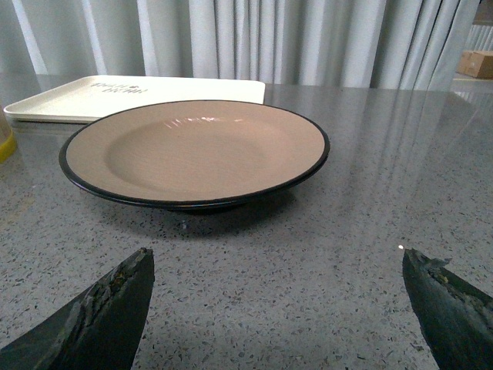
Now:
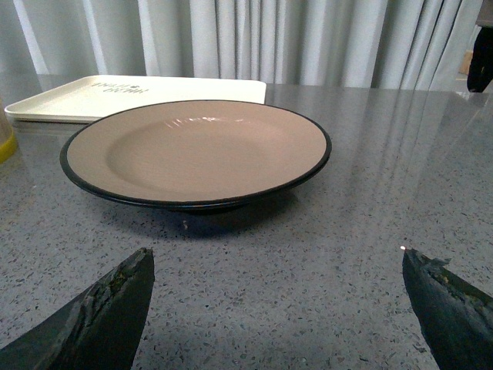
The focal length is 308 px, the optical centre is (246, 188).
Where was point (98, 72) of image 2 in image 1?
[97, 73]
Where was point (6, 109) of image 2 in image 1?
[5, 110]
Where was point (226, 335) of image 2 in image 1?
[224, 334]
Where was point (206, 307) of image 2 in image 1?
[205, 306]
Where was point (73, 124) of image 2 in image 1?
[72, 124]
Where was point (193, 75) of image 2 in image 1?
[192, 75]
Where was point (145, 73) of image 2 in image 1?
[144, 73]
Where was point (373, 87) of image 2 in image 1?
[372, 87]
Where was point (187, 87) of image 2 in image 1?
[186, 87]
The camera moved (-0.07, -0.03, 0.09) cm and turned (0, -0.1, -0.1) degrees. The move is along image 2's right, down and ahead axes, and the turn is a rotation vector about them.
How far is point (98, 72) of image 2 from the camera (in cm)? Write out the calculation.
Same point in image 1: (97, 73)
Lens distortion: small
With the camera's turn undone = (97, 73) rotated by (0, 0.1, 0.1) degrees = (98, 73)
Parallax in y = 73 - 72 = 1 px, too small to triangulate
Depth ≈ 73.8 cm
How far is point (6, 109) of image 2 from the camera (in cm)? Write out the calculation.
Same point in image 1: (5, 110)
Lens distortion: small
With the camera's turn undone = (5, 110) rotated by (0, 0.1, 0.1) degrees = (6, 110)
Parallax in y = 110 - 109 = 1 px, too small to triangulate
Depth ≈ 45.8 cm
